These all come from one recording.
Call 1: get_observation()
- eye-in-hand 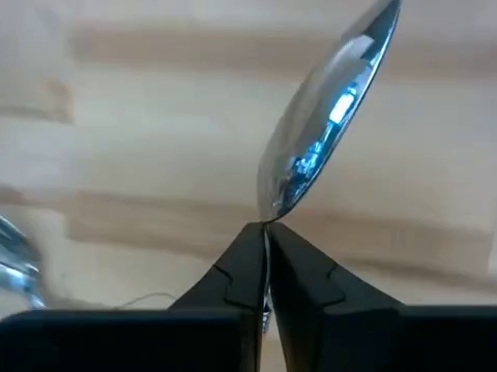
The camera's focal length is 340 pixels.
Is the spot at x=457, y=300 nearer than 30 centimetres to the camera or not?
Yes.
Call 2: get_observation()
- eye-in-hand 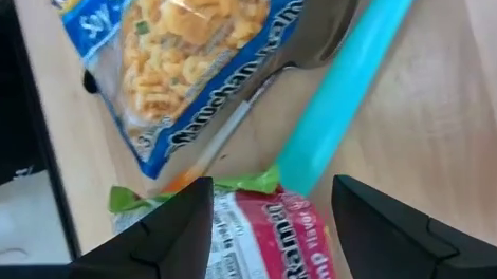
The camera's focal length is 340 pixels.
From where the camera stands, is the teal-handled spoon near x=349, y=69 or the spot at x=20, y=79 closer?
The teal-handled spoon near x=349, y=69.
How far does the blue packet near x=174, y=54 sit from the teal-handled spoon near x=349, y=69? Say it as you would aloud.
Six centimetres.
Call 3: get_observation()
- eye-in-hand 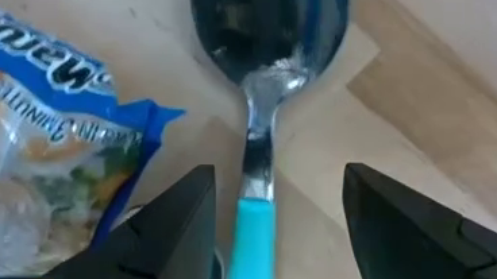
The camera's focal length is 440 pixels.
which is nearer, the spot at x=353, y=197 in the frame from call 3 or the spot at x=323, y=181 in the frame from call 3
The spot at x=353, y=197 in the frame from call 3.
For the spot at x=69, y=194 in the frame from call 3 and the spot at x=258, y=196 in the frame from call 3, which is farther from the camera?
The spot at x=258, y=196 in the frame from call 3.
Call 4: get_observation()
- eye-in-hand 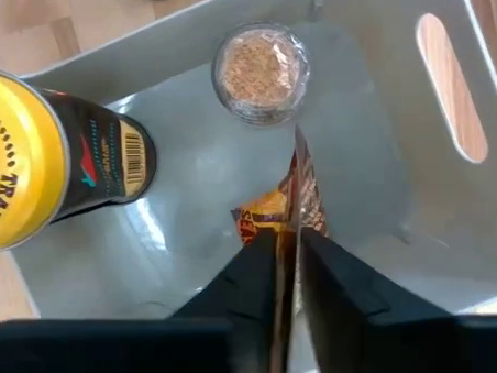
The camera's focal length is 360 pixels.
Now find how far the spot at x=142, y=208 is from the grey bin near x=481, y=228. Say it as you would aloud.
Sixteen centimetres.
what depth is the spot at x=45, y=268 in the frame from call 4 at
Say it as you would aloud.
Twenty centimetres.
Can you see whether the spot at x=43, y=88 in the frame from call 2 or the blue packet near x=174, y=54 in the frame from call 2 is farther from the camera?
The spot at x=43, y=88 in the frame from call 2.
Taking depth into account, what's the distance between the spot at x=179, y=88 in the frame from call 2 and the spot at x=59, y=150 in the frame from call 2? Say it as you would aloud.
Eighteen centimetres.
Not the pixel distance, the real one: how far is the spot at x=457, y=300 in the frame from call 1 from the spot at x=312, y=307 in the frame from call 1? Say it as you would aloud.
Eleven centimetres.
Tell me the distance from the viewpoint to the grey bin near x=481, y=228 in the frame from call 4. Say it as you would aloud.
Thirteen centimetres.
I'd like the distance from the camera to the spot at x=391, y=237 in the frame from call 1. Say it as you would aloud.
Fourteen centimetres.
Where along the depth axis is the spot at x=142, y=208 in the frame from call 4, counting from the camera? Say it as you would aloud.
Twenty centimetres.
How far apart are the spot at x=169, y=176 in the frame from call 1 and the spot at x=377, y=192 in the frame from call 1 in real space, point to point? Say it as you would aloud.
Nine centimetres.
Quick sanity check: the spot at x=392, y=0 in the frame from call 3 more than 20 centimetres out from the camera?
No.
